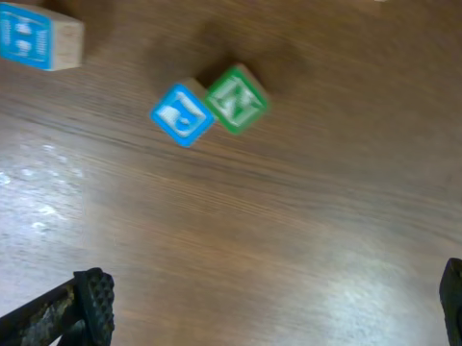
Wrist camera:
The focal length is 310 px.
Operator: Is the separation between the blue-faced cube at (x=38, y=34) and the tool tip below 9 centimetres?
(A) No (B) Yes
Robot: A
Operator: How far must the jaws travel forward to reach the level of the green-faced cube at (x=238, y=99)?
(A) 4 centimetres (B) 12 centimetres (C) 7 centimetres (D) 20 centimetres
Robot: B
Operator: Gripper needs to go left or right to reach the green-faced cube at (x=238, y=99)?
(A) right (B) left
Robot: B
